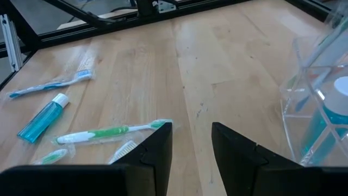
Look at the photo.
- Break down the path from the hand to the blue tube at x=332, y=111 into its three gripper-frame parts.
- 108mm right, 1mm up and 23mm forward in the hand's frame.
